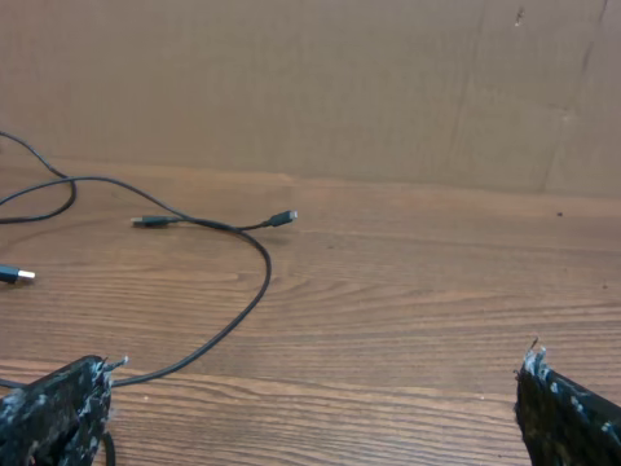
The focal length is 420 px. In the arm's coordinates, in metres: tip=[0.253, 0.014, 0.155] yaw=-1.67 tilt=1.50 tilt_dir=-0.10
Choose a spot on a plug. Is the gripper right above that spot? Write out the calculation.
Plug: pixel (5, 273)
Spot straight below the gripper: below the image
Gap right in the image ~ -0.260 m
Gap up in the image ~ 0.223 m
Image right, in the arm's axes = (cos(yaw), sin(yaw)) = (cos(-1.67), sin(-1.67)) = (-0.099, -0.995)
Image up, in the arm's axes = (-sin(yaw), cos(yaw)) = (0.995, -0.099)
Move = gap right * image right + gap up * image up = -0.260 * (-0.099, -0.995) + 0.223 * (0.995, -0.099) = (0.248, 0.237) m
Target = tip + move = (0.253, 0.014) + (0.248, 0.237) = (0.501, 0.251) m
Length of the move = sqrt(0.248**2 + 0.237**2) = 0.343 m
Lined up (within 0.02 m)? 0.343 >= 0.02, so no
